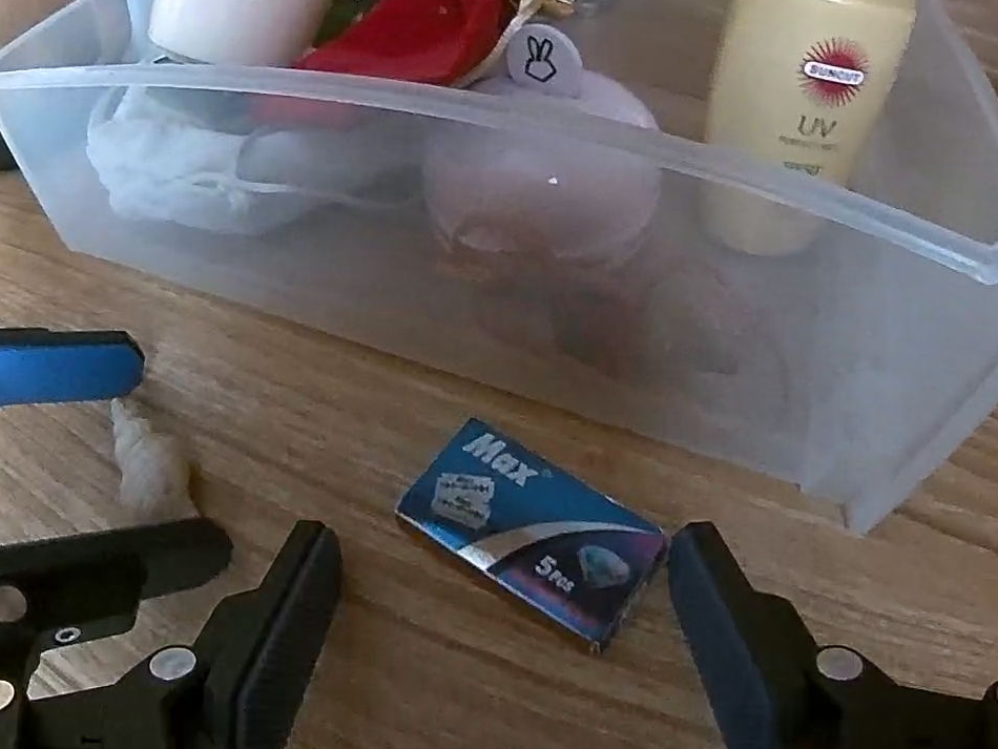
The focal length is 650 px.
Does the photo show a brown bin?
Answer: no
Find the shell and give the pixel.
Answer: <150, 461>
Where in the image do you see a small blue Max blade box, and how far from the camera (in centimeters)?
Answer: <531, 535>, 12.1 cm
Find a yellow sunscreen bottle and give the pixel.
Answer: <810, 65>
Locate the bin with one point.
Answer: <975, 265>
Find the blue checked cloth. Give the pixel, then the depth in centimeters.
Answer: not visible
